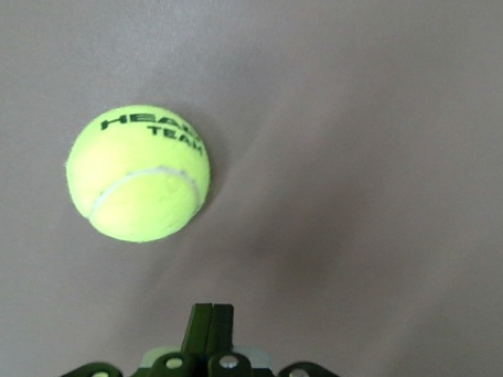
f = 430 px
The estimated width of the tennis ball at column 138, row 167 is 6.4 cm.
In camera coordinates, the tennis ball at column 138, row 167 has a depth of 18.1 cm.
